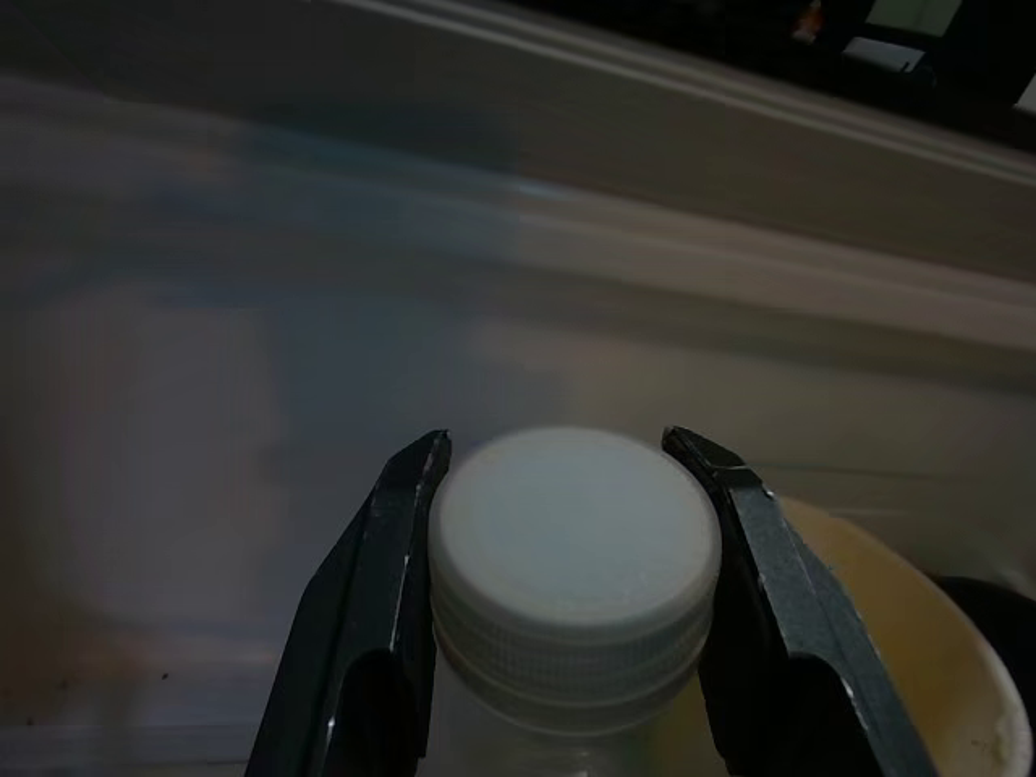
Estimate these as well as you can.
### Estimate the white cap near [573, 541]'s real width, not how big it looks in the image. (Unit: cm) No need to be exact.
About 3 cm, judging by the image.

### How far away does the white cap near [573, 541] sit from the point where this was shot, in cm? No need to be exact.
7 cm.

